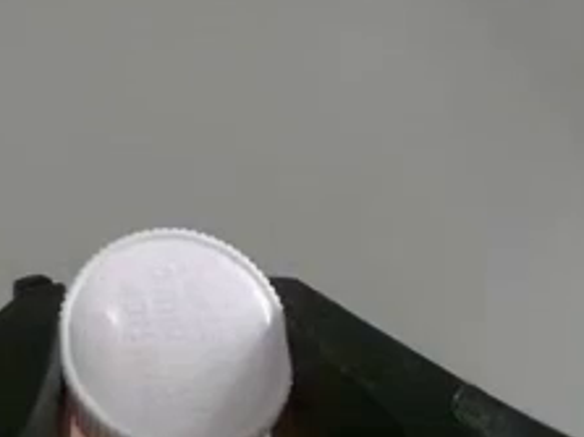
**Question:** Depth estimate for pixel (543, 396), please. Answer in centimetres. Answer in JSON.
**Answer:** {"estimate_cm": 20.0}

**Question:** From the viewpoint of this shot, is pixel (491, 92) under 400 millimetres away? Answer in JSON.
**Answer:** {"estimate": true}

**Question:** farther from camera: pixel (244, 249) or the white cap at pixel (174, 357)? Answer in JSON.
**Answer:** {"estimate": "pixel (244, 249)"}

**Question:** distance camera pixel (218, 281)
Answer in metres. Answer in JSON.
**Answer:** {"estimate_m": 0.098}

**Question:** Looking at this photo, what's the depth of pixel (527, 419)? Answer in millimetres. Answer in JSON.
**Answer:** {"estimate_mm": 76}

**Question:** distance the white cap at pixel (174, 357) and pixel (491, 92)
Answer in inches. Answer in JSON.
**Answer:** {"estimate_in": 6.8}

